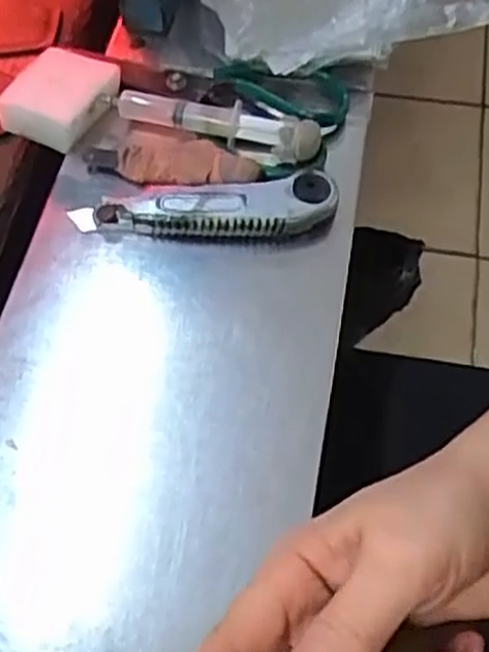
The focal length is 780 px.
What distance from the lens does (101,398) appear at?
427mm

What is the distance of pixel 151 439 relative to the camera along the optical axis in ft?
1.356

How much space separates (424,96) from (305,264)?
1.334 meters

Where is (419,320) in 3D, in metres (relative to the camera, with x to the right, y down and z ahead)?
(0.317, -0.010, 1.424)

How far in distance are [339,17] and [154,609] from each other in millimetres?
403

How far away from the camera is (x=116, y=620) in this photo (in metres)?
0.369

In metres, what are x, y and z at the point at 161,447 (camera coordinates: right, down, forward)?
(-0.044, 0.064, 0.411)

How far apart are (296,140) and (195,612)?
0.286 metres

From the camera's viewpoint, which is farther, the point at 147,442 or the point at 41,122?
the point at 41,122

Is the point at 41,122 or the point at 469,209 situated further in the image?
the point at 469,209

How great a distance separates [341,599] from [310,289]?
256mm

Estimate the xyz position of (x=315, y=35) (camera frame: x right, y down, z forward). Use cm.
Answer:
(5.0, -20.3, 53.9)

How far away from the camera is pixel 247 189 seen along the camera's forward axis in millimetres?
476

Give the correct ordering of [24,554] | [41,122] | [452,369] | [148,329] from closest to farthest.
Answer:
[24,554], [148,329], [41,122], [452,369]

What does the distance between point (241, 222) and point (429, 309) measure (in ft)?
3.341

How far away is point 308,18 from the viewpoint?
1.773 feet

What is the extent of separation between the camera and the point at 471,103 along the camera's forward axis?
168.4 cm

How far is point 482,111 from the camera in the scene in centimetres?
166.2

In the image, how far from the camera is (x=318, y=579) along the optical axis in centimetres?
26.7

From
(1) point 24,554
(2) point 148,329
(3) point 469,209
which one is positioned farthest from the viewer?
(3) point 469,209

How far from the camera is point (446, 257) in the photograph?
146.9 cm

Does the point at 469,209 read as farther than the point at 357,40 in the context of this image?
Yes

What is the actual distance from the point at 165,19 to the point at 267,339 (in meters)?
0.293
